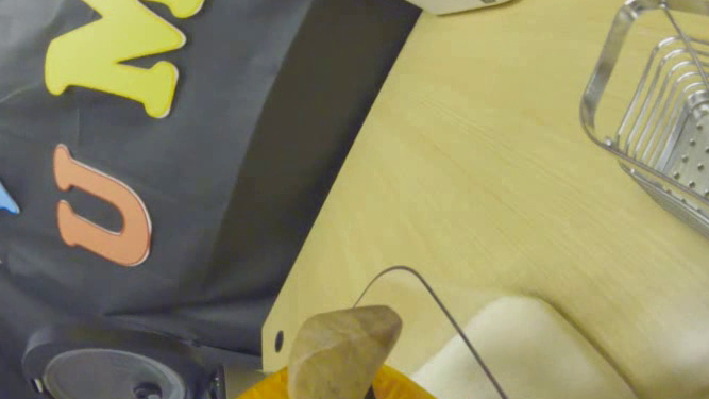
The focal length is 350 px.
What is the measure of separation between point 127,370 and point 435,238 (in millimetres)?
426

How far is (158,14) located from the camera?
440 millimetres

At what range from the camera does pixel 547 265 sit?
0.751 feet

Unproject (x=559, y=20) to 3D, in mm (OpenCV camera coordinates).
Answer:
(219, -220, 277)

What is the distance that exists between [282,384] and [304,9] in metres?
0.570

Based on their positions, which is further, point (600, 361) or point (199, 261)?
point (199, 261)

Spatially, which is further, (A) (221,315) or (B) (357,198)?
(A) (221,315)

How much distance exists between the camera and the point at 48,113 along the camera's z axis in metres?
0.510

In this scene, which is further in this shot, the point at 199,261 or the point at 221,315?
the point at 221,315

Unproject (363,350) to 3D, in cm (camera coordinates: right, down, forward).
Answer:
(0.3, 5.0, 9.5)

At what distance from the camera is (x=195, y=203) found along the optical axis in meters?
0.695

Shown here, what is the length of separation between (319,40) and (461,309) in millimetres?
496

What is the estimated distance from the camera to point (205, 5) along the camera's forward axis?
450mm

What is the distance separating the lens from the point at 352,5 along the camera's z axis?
19.56 inches

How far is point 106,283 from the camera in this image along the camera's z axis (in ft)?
2.699

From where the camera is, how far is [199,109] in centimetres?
56.9

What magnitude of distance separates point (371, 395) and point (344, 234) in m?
0.458

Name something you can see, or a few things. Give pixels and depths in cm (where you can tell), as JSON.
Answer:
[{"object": "wooden spoon", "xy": [340, 362], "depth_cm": 9.3}, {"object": "table", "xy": [502, 138], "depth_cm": 32.2}, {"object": "rice container", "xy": [534, 383]}]
